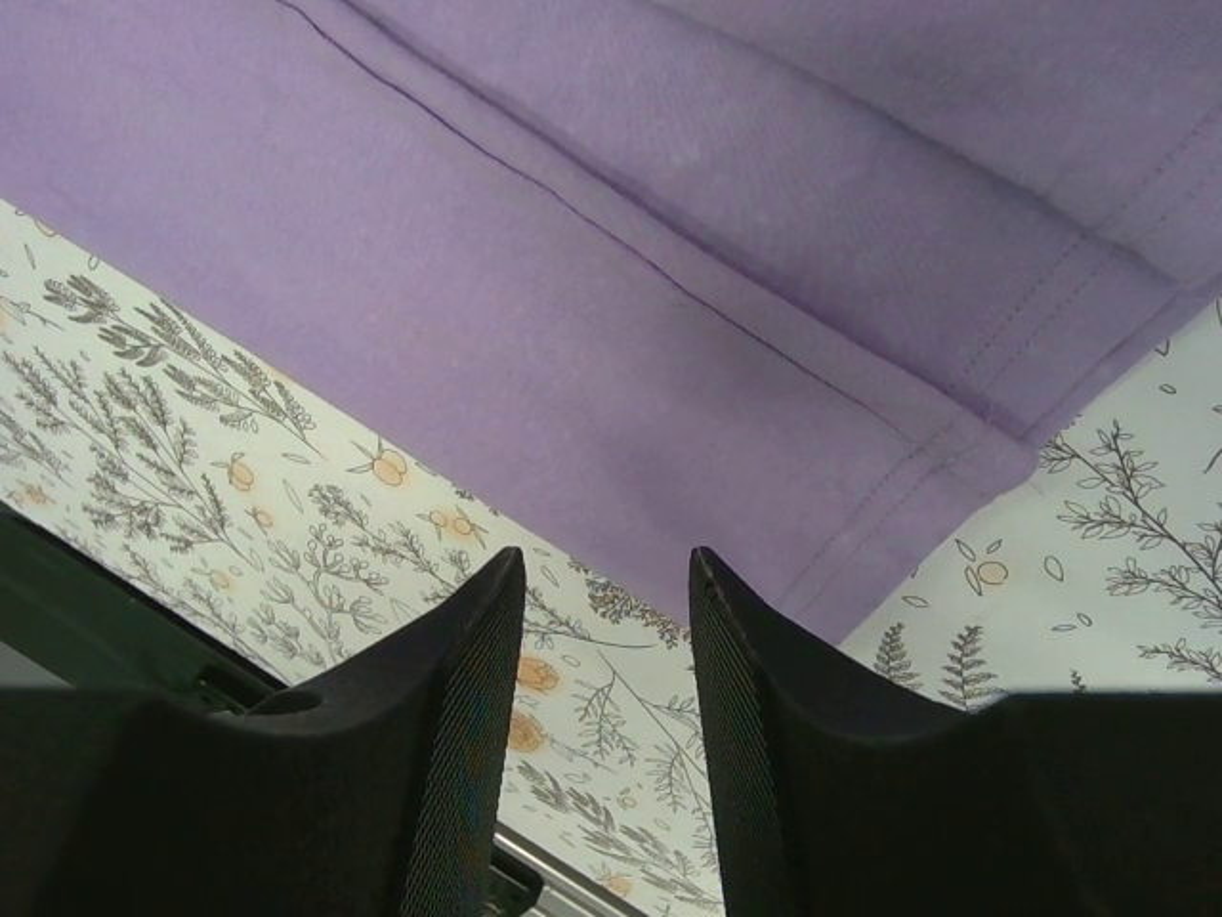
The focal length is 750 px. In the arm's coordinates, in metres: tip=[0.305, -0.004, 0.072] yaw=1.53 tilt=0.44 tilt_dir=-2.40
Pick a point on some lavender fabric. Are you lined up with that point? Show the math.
Lavender fabric: pixel (684, 276)
Going straight down, the gripper lands at: (681, 421)
Offset right in the picture ≈ -0.001 m
Offset up in the picture ≈ 0.039 m
Picture right, in the arm's axes = (cos(yaw), sin(yaw)) = (cos(1.53), sin(1.53)) = (0.041, 0.999)
Picture up, in the arm's axes = (-sin(yaw), cos(yaw)) = (-0.999, 0.041)
Move = offset right × picture right + offset up × picture up = -0.001 × (0.041, 0.999) + 0.039 × (-0.999, 0.041) = (-0.039, 0.001) m
Target = tip + move = (0.305, -0.004) + (-0.039, 0.001) = (0.266, -0.003) m
Length of the move = √((-0.039)² + 0.001²) = 0.039 m
Lined up (within 0.02 m)? 0.039 ≥ 0.02, so no
